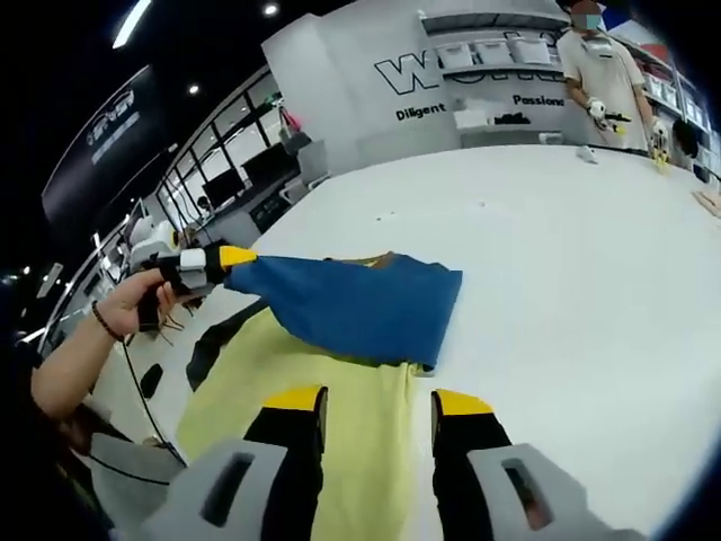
Question: How far off is the white table near <563, 259> from whoever took this picture?
A. 25.5 centimetres
B. 17.7 centimetres
Answer: A.

Question: For my depth test, please say which of the garment near <338, 383> and the spot at pixel <215, 113> is the farther object.
A. the spot at pixel <215, 113>
B. the garment near <338, 383>
Answer: A.

Question: Which is closer to where the photo was taken from, the spot at pixel <345, 380> or the spot at pixel <381, 434>?
A. the spot at pixel <345, 380>
B. the spot at pixel <381, 434>
Answer: B.

Question: Depth estimate for the spot at pixel <528, 269>, please.
A. 26.8 centimetres
B. 14.2 centimetres
Answer: A.

Question: Find the real distance, not the image one, between the spot at pixel <345, 380> and the garment near <338, 383>. Use centimeters.
Answer: 0.9 centimetres

Question: Please estimate how far the white table near <563, 259> lies from the spot at pixel <528, 269>.
A. 4.0 centimetres
B. 2.5 centimetres
C. 6.4 centimetres
Answer: C.

